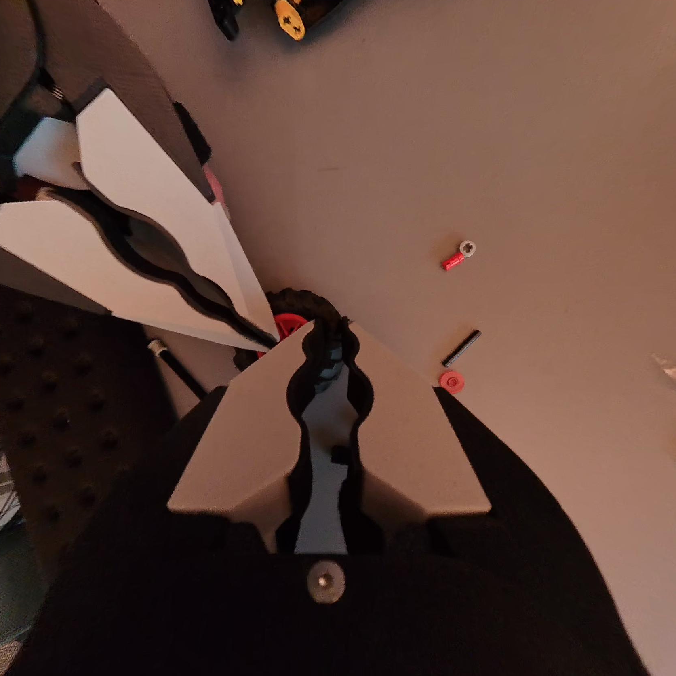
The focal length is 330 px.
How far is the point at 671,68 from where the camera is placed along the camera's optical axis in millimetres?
166

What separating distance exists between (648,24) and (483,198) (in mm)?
110

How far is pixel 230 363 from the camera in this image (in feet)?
0.595

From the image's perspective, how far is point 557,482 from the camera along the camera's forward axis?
0.151m

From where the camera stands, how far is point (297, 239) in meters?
0.185

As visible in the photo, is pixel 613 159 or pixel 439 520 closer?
pixel 439 520

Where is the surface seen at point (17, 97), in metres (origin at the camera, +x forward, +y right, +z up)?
(0.094, -0.090, 0.067)

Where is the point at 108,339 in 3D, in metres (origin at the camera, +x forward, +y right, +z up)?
(0.176, -0.126, -0.001)

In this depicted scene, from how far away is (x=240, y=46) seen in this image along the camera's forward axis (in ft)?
0.669

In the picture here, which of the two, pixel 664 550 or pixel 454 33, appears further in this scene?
pixel 454 33

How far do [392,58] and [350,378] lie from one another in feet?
0.614

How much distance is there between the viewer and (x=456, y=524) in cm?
6.0

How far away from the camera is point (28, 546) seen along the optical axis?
0.279 m

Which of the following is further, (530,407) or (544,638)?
(530,407)

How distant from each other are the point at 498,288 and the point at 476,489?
4.92 inches

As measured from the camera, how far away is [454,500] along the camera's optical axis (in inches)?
2.52

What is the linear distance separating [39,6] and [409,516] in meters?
0.158
